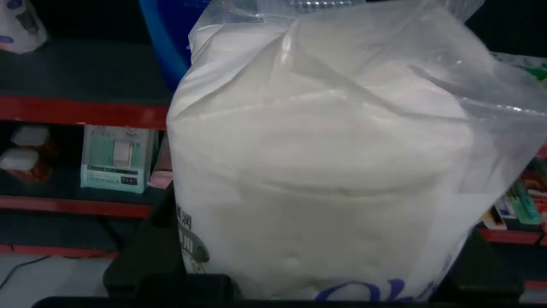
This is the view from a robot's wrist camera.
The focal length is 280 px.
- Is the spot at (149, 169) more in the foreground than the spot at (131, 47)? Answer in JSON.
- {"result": false}
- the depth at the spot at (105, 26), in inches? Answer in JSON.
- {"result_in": 19.2}
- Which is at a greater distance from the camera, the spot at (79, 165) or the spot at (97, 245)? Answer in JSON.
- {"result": "spot at (97, 245)"}
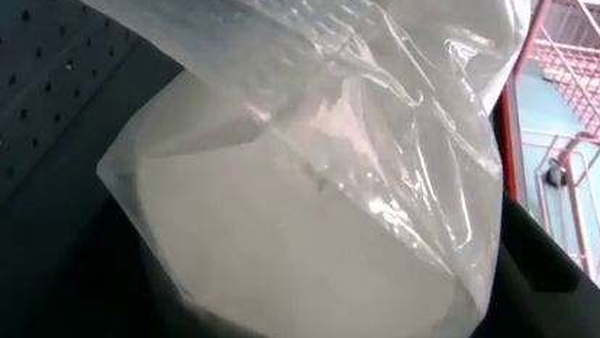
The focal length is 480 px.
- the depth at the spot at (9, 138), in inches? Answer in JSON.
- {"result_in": 10.2}
